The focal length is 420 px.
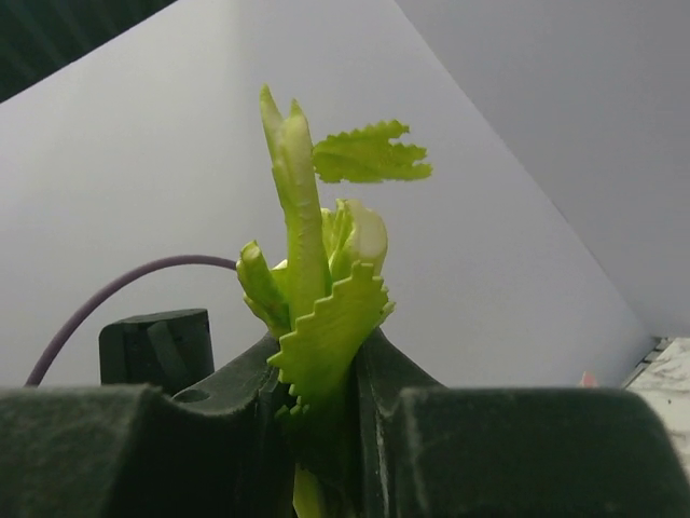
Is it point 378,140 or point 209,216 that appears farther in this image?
point 209,216

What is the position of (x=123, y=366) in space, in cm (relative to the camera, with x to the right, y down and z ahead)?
(-14.8, 6.9, 27.7)

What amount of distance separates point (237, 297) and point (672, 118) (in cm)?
59.5

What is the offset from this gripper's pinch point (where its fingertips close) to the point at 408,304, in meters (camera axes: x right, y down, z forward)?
(0.101, 0.049, 0.524)

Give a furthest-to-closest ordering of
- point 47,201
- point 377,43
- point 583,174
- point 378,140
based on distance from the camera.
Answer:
point 377,43 > point 583,174 > point 47,201 > point 378,140

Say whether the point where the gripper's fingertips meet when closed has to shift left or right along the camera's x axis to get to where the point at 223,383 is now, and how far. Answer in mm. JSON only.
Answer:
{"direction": "left", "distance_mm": 18}

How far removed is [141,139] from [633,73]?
25.58 inches

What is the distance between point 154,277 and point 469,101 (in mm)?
585

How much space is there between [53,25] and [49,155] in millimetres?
2085

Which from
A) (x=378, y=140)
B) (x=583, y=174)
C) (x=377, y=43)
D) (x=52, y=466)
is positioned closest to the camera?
(x=52, y=466)

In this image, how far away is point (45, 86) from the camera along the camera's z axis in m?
0.598

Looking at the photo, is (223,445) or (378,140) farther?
(378,140)

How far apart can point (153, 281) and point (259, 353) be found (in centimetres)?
56.3

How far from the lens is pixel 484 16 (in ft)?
1.971

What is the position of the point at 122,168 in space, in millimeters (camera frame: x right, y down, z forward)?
(-326, -134, 608)

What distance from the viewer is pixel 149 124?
2.035 ft

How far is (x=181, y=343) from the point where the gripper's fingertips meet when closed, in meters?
0.170

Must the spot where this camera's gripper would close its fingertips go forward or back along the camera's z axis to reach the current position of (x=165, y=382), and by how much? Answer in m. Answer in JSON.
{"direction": "forward", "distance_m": 0.123}

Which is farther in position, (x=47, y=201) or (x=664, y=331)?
(x=664, y=331)

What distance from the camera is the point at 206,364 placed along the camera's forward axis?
0.292 m

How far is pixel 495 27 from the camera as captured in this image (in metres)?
0.598

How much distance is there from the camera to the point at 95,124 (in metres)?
0.605

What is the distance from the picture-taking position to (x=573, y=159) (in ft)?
2.102

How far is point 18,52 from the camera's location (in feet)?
6.954

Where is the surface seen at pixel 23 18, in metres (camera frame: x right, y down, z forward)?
(-1.567, -1.168, 2.025)

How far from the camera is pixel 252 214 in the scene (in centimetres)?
63.5

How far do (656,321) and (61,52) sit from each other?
2.753 metres
